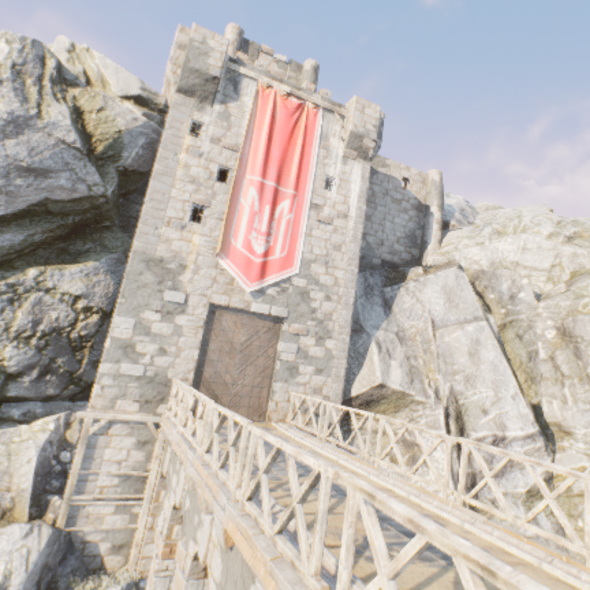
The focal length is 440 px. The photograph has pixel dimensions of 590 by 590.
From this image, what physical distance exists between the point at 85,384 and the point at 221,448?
767 centimetres

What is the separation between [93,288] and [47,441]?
5.07 metres

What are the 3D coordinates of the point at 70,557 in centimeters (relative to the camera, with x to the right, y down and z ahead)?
(-645, 757, 1465)

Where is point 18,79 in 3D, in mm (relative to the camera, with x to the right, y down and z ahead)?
(-9778, -7740, 15963)

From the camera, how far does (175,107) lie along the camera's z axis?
1686 centimetres

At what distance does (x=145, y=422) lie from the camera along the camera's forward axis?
15.8 metres

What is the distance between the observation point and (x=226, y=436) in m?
13.5

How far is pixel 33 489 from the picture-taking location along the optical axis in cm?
1465

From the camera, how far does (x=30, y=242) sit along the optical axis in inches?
630

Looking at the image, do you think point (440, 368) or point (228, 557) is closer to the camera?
point (228, 557)

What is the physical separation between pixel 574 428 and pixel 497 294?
7182 millimetres

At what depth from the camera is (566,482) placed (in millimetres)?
6542

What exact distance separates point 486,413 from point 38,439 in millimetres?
16502

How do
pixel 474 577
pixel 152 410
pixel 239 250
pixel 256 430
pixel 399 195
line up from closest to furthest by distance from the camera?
pixel 474 577
pixel 256 430
pixel 152 410
pixel 239 250
pixel 399 195

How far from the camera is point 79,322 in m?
16.6

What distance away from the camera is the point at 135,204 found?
19.0 m

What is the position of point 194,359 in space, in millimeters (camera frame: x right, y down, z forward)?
(-3483, 2211, 16481)

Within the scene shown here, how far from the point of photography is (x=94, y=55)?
2014 centimetres

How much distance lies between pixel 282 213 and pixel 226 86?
577 cm

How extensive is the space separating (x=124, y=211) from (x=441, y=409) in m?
15.7

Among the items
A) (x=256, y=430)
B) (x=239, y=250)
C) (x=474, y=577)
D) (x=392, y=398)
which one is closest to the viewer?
(x=474, y=577)

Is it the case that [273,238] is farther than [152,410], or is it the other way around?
[273,238]

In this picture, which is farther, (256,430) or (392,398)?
(392,398)
